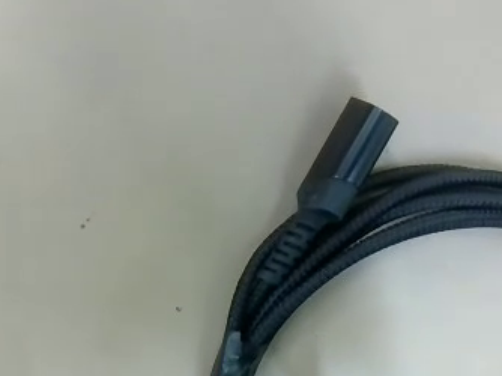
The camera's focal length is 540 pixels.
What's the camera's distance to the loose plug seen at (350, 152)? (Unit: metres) 0.13 metres
